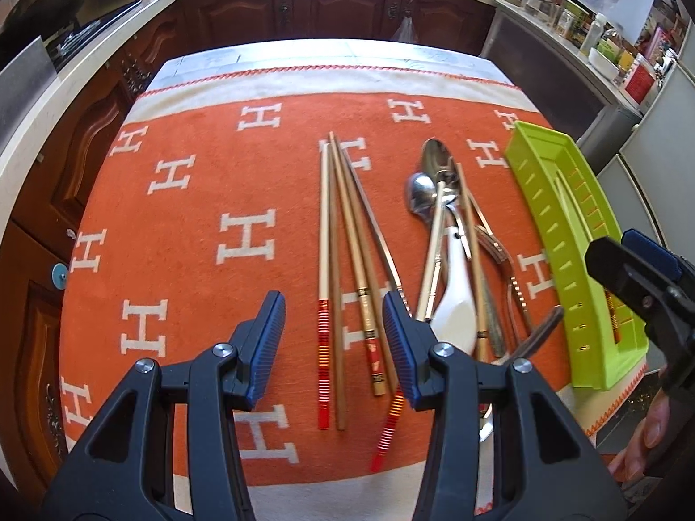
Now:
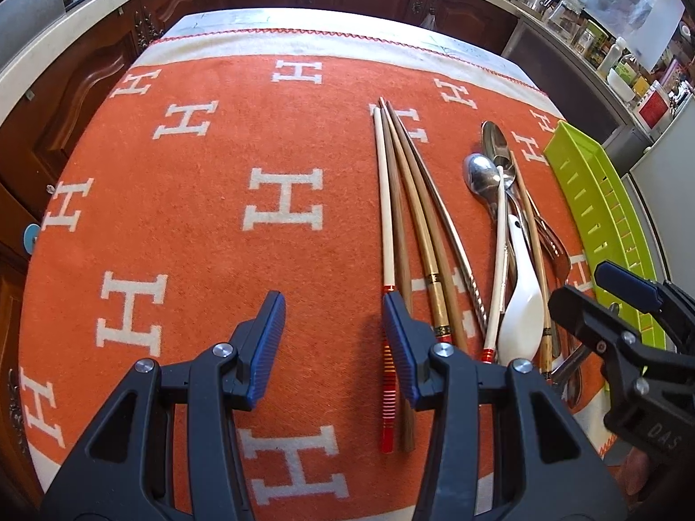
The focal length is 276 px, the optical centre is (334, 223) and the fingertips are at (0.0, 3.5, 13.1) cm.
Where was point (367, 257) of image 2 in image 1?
[308, 277]
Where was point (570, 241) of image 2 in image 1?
[525, 242]
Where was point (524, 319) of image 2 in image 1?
[451, 323]
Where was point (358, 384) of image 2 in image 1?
[300, 374]
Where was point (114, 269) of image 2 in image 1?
[130, 298]
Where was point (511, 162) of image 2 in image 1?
[455, 175]
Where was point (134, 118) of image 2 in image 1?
[132, 175]
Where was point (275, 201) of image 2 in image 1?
[239, 239]
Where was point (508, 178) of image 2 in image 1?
[450, 192]
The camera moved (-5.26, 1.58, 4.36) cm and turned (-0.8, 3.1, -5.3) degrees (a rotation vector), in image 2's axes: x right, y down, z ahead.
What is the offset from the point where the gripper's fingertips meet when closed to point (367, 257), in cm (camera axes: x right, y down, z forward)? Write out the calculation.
In image 1: (308, 277)
Lens distortion: small
Corrected for the turn = (308, 277) rotated by (0.8, -3.1, 5.3) degrees = (288, 270)
Parallax in x = 288 - 367 = -79 px
Pixels from centre = 288 - 334 = -46 px
Depth = (focal length · move right - pixels from centre · move ahead) / parallax = (276 · (-5.26) - (-46) · 4.36) / (-79) = (-1451.76 - (-200.56)) / (-79) = -1251.2 / (-79) = 15.8 cm
Right of the camera = (x - centre x) · depth / focal length = (367 - 334) · 15.8 / 276 = 1.9 cm
Down from the camera = (y - centre y) · depth / focal length = (257 - 223) · 15.8 / 276 = 1.9 cm
Offset = (right, down, depth) - fingertips = (1.9, 1.9, 15.8) - (0.0, 3.5, 13.1) = (1.9, -1.6, 2.7) cm
Between the fingers? no
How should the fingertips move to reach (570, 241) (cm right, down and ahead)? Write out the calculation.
In image 1: (525, 242)
Lens distortion: too large to triangulate
Depth ≈ 19.5 cm
Right of the camera ≈ 23.0 cm
Down from the camera ≈ 1.8 cm
Offset = (right, down, depth) - fingertips = (23.0, 1.8, 19.5) - (0.0, 3.5, 13.1) = (23.0, -1.7, 6.4) cm
Between the fingers? no
